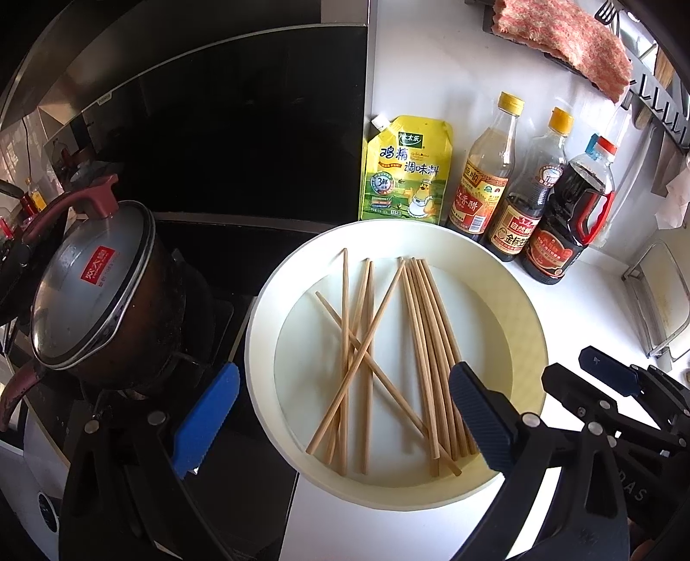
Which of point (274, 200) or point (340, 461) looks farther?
point (274, 200)

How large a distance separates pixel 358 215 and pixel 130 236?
296 mm

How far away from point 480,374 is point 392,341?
0.106 m

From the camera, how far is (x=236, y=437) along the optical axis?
22.4cm

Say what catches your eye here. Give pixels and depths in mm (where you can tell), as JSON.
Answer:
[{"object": "bowl", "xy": [276, 276], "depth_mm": 247}, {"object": "pot", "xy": [99, 285]}]

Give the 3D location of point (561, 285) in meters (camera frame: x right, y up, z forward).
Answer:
(0.385, 0.005, 0.354)

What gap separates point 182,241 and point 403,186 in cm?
37.6

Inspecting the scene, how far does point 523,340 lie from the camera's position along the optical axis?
0.793 feet

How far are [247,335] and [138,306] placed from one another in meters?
0.097

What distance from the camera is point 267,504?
0.606 ft

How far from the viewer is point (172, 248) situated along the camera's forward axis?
1.257 feet

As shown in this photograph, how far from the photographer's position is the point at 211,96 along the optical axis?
243 mm

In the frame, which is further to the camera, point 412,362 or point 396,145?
point 396,145

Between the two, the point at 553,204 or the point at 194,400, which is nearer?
the point at 194,400

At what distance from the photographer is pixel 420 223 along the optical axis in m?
0.295

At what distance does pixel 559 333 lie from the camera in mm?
301

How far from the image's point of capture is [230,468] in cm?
20.4

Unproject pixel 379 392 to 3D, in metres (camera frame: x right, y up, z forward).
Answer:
(0.033, -0.100, 0.239)
